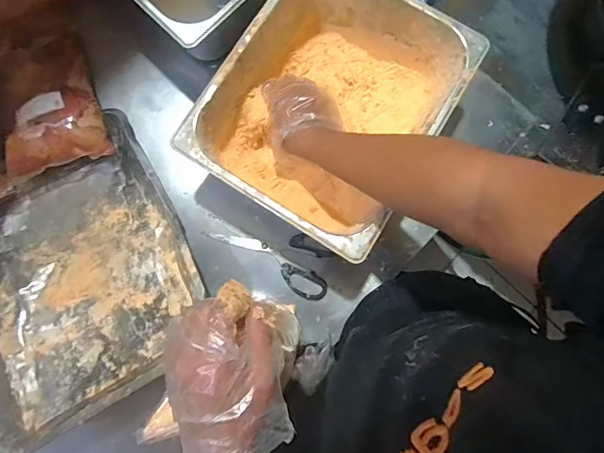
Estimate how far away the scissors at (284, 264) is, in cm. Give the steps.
Opposite edges: (213, 232), (318, 301)
Real size across the view ≈ 18.3 cm
Apparent size = √((318 - 213)² + (301 - 232)²) = 126 px
Focal length ≈ 430 px
Depth = focal length × real size / apparent size = 430 × 18.3 / 126 = 62.5 cm
